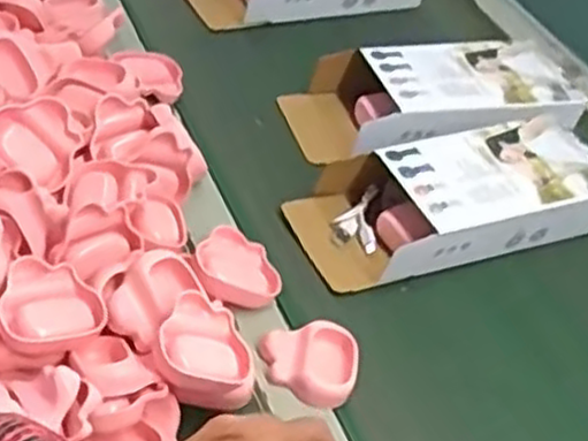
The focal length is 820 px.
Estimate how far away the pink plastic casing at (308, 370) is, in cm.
53.4
